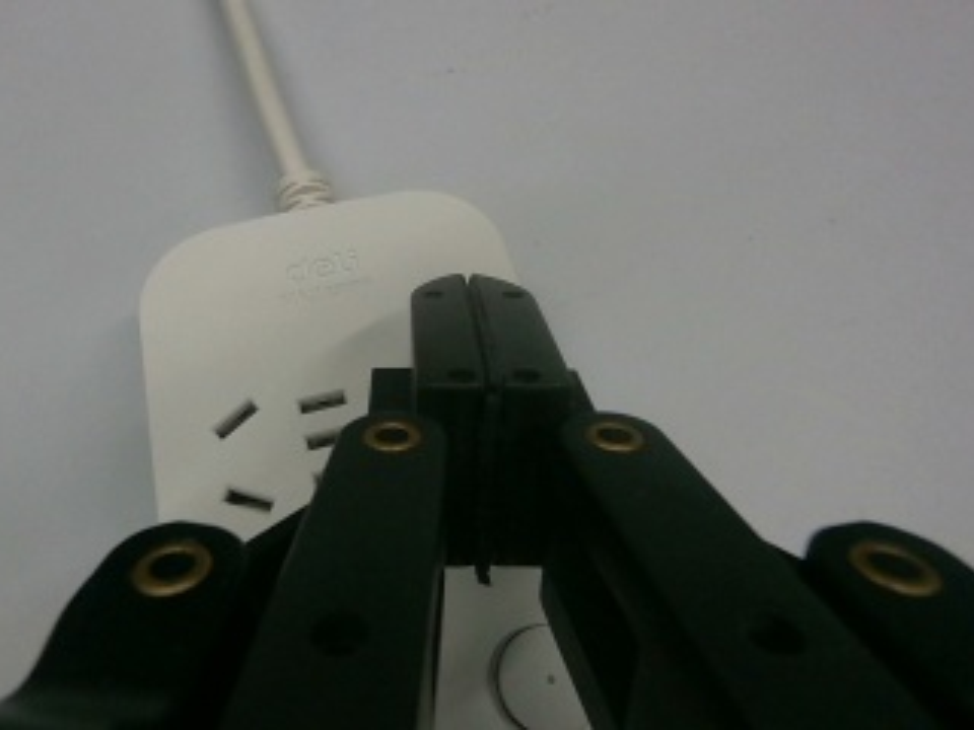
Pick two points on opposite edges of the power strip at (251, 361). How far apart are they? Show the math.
Actual size ≈ 6.7 cm
Edge pixels: (155, 466), (407, 193)
Size in pixels = sqrt((407 - 155)^2 + (466 - 193)^2) = 372 px
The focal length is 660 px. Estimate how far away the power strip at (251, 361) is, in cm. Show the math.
Distance from the camera = focal length * actual size / size in pixels = 660 * 6.7 / 372 = 11.9 cm
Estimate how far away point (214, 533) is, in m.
0.065
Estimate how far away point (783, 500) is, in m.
0.135
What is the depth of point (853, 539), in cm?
6.3
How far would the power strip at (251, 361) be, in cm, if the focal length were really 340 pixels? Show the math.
Distance from the camera = focal length * actual size / size in pixels = 340 * 6.7 / 372 = 6.1 cm
